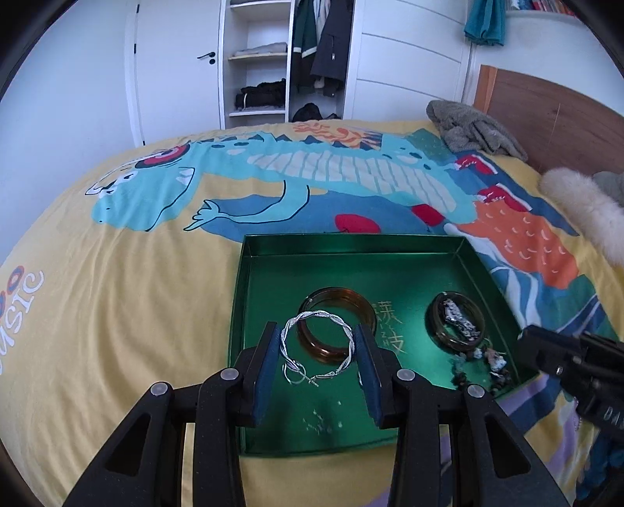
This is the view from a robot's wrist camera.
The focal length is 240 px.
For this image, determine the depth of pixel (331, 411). I'd estimate 16.9cm.
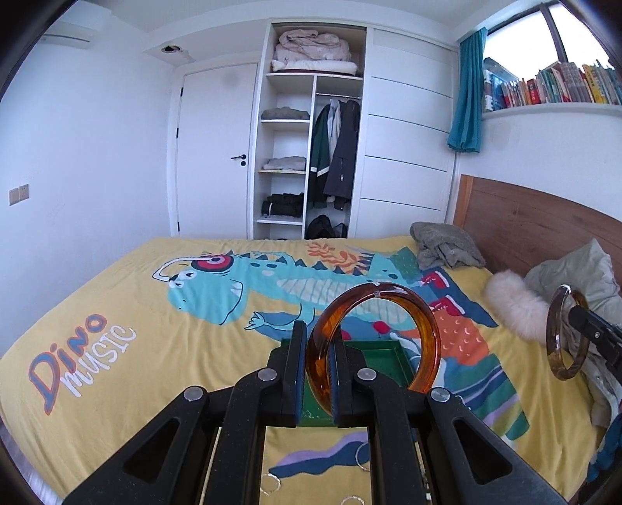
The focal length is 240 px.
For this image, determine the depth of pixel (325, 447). I'd estimate 33.6cm.
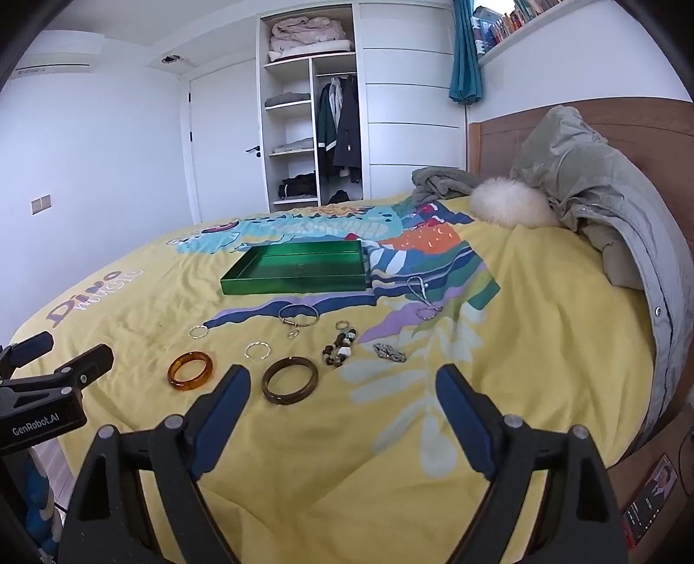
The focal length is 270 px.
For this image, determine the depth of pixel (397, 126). I'd estimate 151.0cm.
